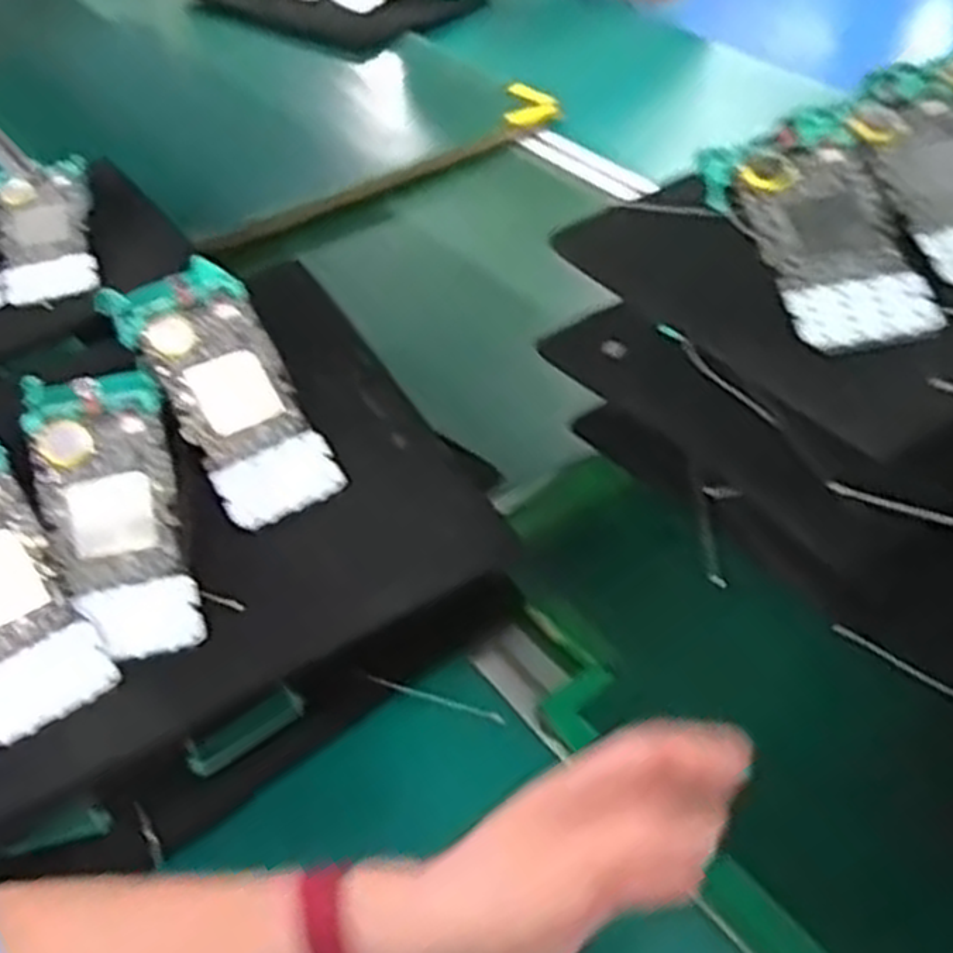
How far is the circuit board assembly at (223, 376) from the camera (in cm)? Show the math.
Opposite edges: (160, 279), (302, 508)
Real span ≈ 15.2 cm
Span in the image = √((302 - 160)² + (508 - 279)²) = 269 px
Focal length ≈ 1060 px
Depth = focal length · real span / span in the image = 1060 · 15.2 / 269 = 59.9 cm
